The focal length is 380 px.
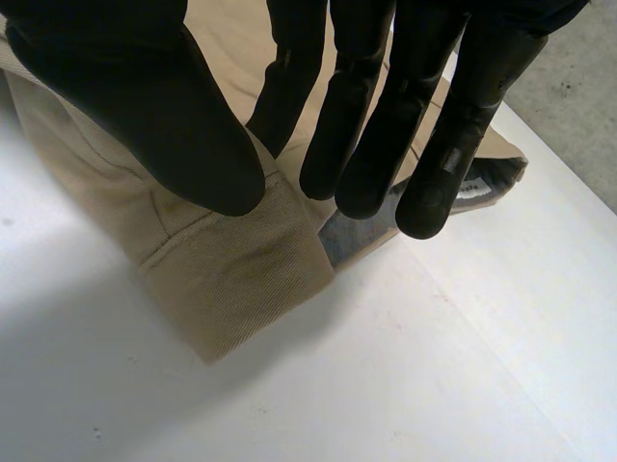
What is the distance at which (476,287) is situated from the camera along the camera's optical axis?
0.251 m

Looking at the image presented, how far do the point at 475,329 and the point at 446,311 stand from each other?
0.023 m

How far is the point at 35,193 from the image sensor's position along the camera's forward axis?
0.137m

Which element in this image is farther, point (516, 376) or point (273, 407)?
point (516, 376)

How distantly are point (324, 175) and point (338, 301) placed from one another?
0.230ft

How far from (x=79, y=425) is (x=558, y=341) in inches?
11.55

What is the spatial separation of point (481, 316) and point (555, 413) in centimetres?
6.6

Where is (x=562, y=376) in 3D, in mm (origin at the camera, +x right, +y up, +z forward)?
(167, -97, 244)

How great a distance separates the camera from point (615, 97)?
0.564m

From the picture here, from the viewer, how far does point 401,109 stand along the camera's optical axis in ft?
0.399

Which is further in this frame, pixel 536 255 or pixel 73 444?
pixel 536 255

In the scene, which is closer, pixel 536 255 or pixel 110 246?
pixel 110 246

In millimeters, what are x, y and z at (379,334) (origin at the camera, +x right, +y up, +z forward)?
(36, -51, 183)

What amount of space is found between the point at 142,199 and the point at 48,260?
0.118ft

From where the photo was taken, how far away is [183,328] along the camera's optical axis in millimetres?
134

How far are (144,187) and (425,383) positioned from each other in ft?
0.499

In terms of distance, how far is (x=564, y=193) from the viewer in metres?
0.508

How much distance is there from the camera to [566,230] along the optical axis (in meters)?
0.419

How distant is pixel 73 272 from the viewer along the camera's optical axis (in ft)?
0.420

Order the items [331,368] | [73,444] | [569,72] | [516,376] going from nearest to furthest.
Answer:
[73,444]
[331,368]
[516,376]
[569,72]

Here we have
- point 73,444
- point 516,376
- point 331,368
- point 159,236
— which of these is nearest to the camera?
point 73,444

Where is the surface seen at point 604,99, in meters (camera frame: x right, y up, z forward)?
(0.456, 0.196, 0.572)

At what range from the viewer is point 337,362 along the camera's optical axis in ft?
0.530
